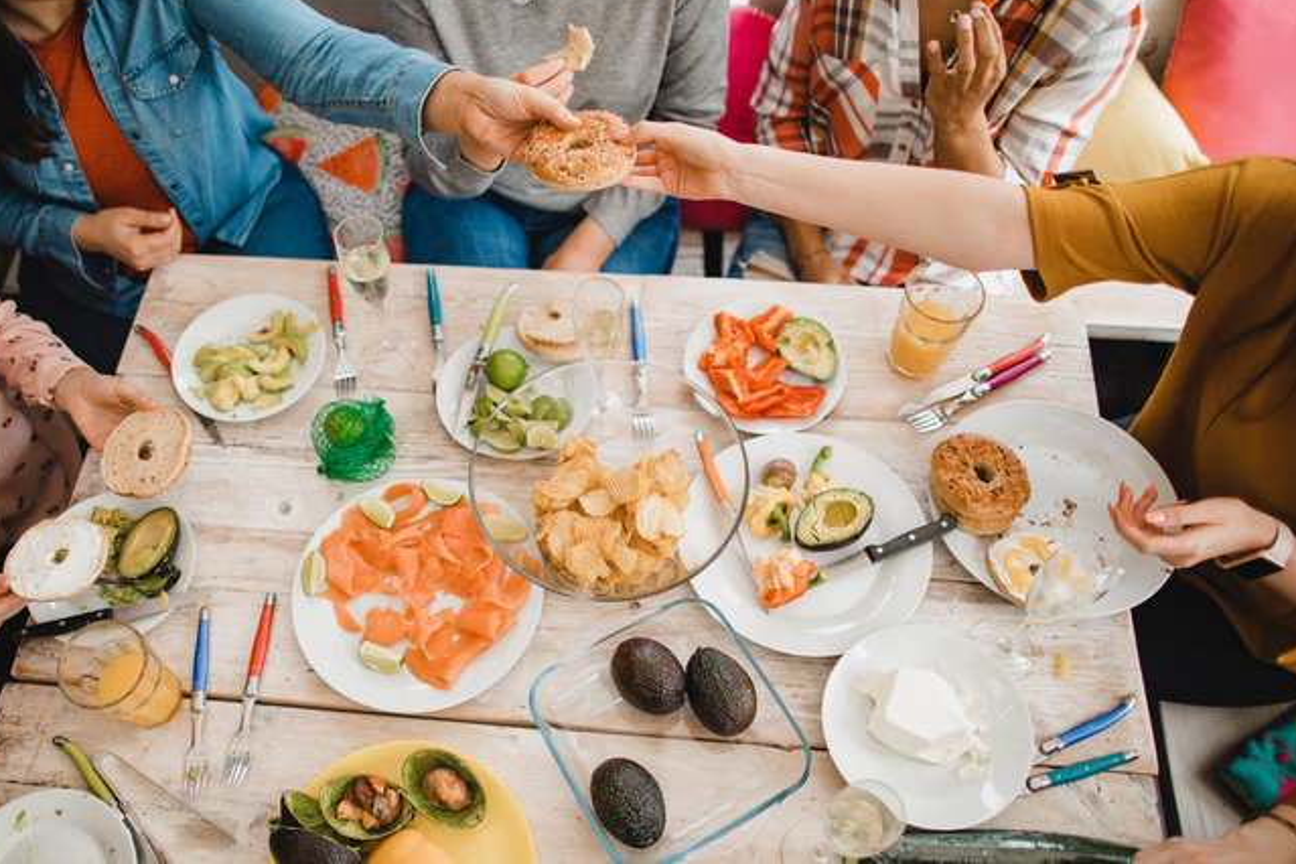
[request] Depth estimate for the clear glass bowl seen at (613,453), please. A rough figure will do.
[reply] 1025 millimetres.
[request] How far off is the glass bowl of chips seen at (609,481) from whoever took this picture? A rough figure will do.
[reply] 903 millimetres.
[request] Between the clear glass bowl seen at (613,453) and the plate of smoked salmon seen at (410,601), how far is it? A rough figure will do.
[reply] 273 millimetres.
[request] Quick one: depth of the serving knife on plate seen at (116,613)? A rough figure will do.
[reply] 958 millimetres.
[request] Would you say the fork seen at (248,702) sits under 410 millimetres away from the camera? Write 1 for yes and 0 for no.
[reply] 0
[request] Calculate the distance from the glass bowl of chips seen at (609,481) to the serving knife on plate seen at (116,613). A rough figure will do.
[reply] 528 millimetres.
[request] distance from camera to the plate of smoked salmon seen at (410,601)? A rough figure will do.
[reply] 940 millimetres.
